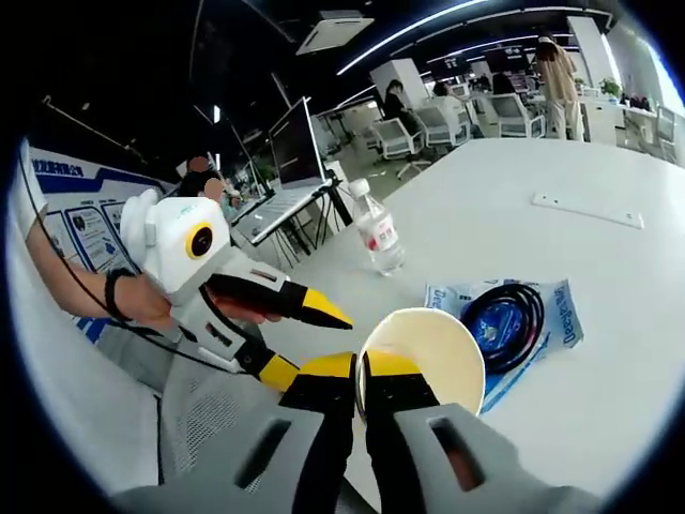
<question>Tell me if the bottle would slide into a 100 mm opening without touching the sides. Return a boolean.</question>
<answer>True</answer>
